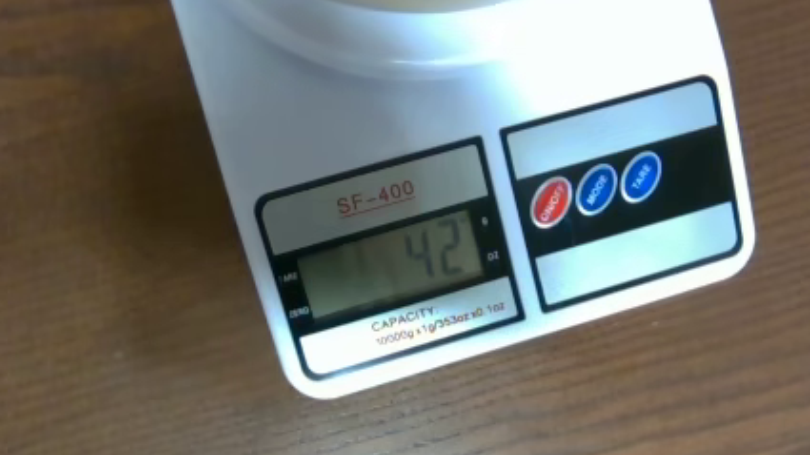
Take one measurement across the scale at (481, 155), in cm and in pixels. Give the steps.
Actual size ≈ 14.7 cm
Edges: (228, 192), (721, 51)
Size in pixels = √((721 - 228)² + (192 - 51)²) = 513 px
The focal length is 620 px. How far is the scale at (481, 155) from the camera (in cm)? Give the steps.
Distance from the camera = focal length × actual size / size in pixels = 620 × 14.7 / 513 = 17.8 cm
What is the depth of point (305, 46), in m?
0.16
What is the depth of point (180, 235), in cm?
18.9
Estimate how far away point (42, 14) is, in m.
0.18
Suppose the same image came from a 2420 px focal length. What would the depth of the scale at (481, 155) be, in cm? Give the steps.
Distance from the camera = focal length × actual size / size in pixels = 2420 × 14.7 / 513 = 69.3 cm
